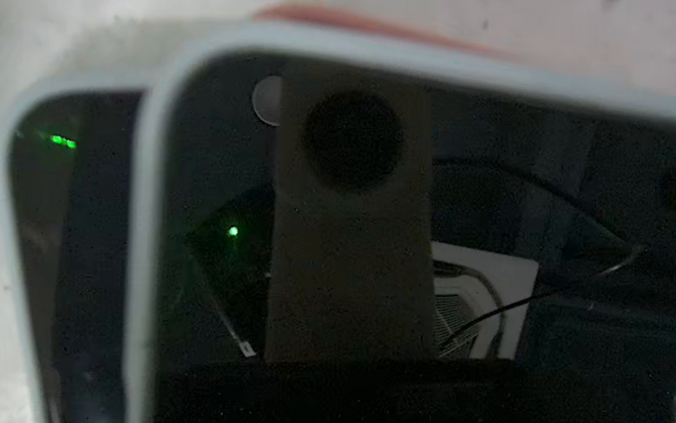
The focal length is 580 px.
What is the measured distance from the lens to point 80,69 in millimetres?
99

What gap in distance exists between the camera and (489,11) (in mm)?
92

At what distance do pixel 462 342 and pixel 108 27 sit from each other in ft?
0.229

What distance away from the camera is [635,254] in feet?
0.257

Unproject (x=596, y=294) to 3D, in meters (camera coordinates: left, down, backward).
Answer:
(-0.037, 0.011, -0.080)

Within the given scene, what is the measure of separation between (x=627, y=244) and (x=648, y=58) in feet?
0.098

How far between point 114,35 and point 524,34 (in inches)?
2.47

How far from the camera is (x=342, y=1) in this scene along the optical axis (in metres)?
0.094

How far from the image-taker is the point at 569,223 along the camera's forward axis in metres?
0.080

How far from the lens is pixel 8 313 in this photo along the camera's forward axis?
0.110 m

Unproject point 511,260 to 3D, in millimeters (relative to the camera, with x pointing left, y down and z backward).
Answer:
(-25, 7, -81)

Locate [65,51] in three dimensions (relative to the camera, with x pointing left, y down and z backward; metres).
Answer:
(0.042, -0.022, -0.099)

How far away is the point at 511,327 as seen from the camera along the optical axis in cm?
8.1

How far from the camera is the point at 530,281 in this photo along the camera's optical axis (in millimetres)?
80

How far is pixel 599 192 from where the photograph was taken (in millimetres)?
79
